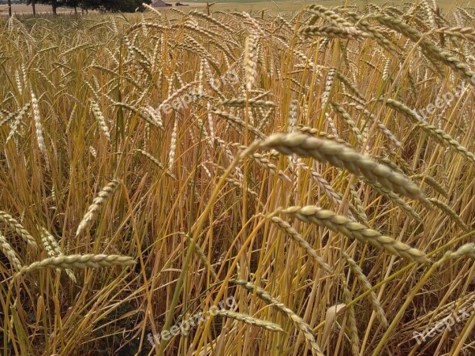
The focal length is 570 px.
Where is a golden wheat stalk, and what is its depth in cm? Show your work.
Location: (340, 159)
Edge pixels: (255, 142), (422, 192)
Span in the image = √((422 − 255)² + (192 − 142)²) = 174 px
True span ≈ 10.2 cm
Depth = focal length × true span ÷ span in the image = 570 × 10.2 ÷ 174 = 33.4 cm
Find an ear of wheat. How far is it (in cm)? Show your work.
Location: (356, 231)
Edge pixels: (285, 209), (428, 260)
Span in the image = √((428 − 285)² + (260 − 209)²) = 152 px
True span ≈ 10.8 cm
Depth = focal length × true span ÷ span in the image = 570 × 10.8 ÷ 152 = 40.5 cm
